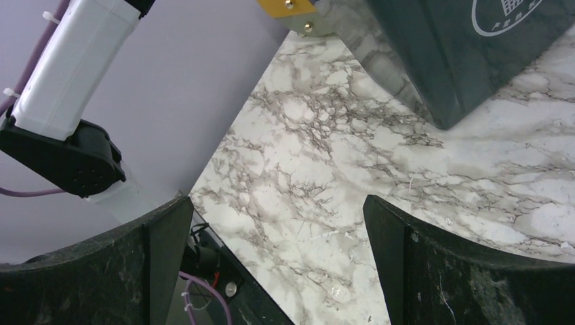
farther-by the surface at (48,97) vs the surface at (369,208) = 17 centimetres
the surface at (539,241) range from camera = 35 centimetres
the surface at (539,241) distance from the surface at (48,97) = 58 centimetres
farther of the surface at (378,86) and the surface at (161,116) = the surface at (161,116)
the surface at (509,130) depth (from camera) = 42 centimetres
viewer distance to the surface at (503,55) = 37 centimetres
